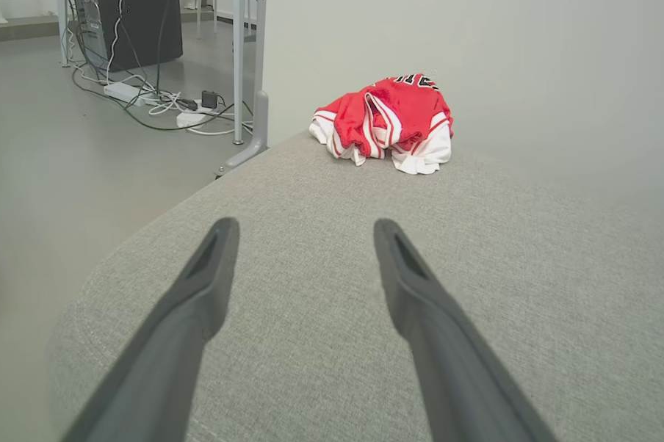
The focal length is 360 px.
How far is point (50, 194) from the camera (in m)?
0.945
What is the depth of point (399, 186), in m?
0.386
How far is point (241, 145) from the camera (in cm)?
126.7
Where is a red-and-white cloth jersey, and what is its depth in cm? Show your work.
Pixel: (393, 114)
Endpoints: (311, 124), (452, 124)
Apparent size = 452 - 311 = 141 px
Actual size: about 18.8 cm
Distance = focal length * actual size / apparent size = 360 * 18.8 / 141 = 48.0 cm
